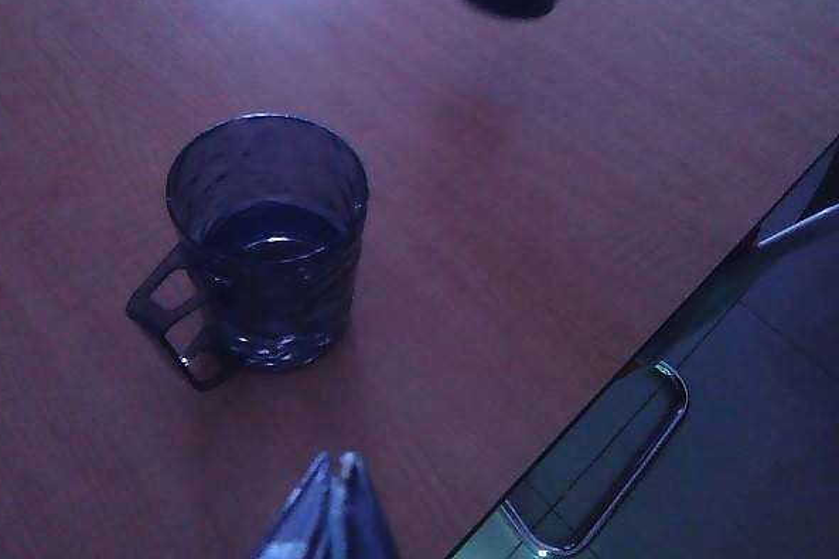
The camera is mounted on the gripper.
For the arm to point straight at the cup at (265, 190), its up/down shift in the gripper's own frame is 2.2 inches down.
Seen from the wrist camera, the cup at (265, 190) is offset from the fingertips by 2.2 inches left.
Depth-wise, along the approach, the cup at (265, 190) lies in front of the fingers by 8.3 inches.
